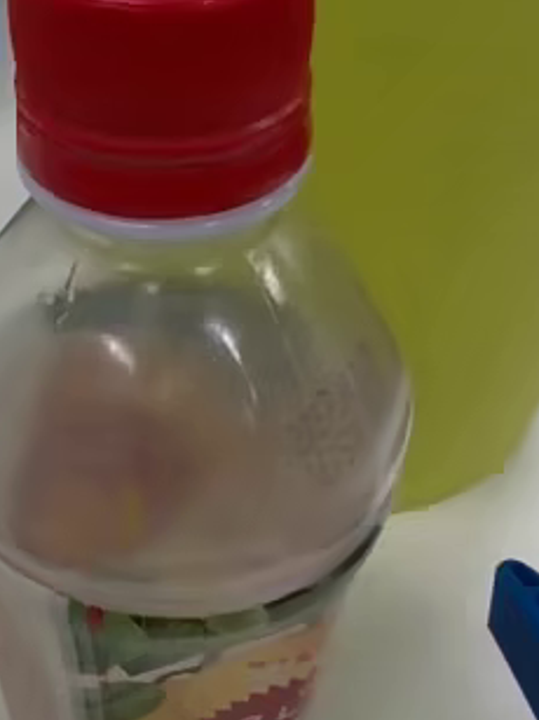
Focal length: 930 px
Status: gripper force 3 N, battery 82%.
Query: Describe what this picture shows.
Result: A clear plastic bottle with a red cap and a colourful label stands on a pale surface, with a large yellow-green object behind it and part of a blue object at the right.
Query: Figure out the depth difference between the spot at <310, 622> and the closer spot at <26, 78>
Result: roughly 4.1 cm
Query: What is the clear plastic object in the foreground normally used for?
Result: It is normally used for holding a drink or another liquid.
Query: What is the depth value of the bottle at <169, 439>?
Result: roughly 10.2 cm
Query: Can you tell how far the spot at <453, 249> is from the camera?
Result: roughly 21.2 cm
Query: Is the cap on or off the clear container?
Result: The cap is on.
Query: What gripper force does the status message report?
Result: 3 N
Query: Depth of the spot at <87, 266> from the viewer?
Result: roughly 9.7 cm
